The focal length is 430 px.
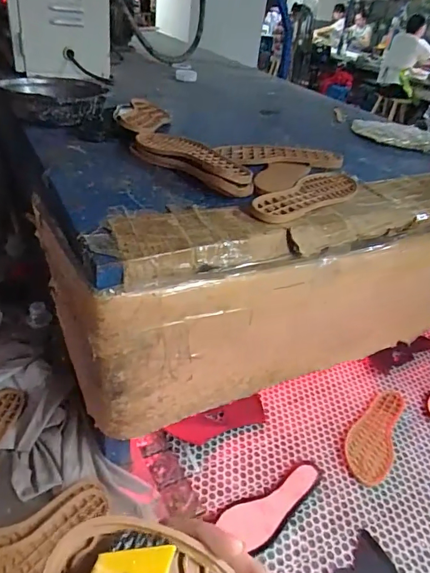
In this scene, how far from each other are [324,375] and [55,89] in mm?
848

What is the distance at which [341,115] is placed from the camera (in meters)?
1.203

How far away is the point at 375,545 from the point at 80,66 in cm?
131.2

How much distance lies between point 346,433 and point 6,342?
68.1cm

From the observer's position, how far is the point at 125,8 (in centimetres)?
149.2

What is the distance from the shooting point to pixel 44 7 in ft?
3.617

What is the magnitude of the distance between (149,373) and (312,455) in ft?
1.293

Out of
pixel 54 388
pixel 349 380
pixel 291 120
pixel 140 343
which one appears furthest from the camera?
pixel 291 120

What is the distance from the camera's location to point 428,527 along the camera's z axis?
718 mm

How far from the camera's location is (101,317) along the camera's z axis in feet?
1.704

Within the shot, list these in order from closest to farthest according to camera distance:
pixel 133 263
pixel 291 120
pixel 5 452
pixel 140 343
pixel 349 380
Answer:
pixel 133 263 → pixel 140 343 → pixel 5 452 → pixel 349 380 → pixel 291 120

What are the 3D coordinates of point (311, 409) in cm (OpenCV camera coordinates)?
(19.5, 24.9, 88.1)

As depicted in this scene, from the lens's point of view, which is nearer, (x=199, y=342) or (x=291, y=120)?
(x=199, y=342)

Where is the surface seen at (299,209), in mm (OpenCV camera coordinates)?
(123, -112, 632)

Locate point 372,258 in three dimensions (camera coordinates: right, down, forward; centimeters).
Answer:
(25.2, -4.5, 69.5)

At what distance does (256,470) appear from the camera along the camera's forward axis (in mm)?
772

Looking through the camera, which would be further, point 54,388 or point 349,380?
point 349,380

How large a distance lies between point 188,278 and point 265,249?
0.114 metres

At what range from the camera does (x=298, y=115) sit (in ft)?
3.820

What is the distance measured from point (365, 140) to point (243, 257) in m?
0.636

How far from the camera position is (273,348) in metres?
0.681

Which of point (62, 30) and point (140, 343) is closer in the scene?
point (140, 343)

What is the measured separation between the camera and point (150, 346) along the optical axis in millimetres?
574
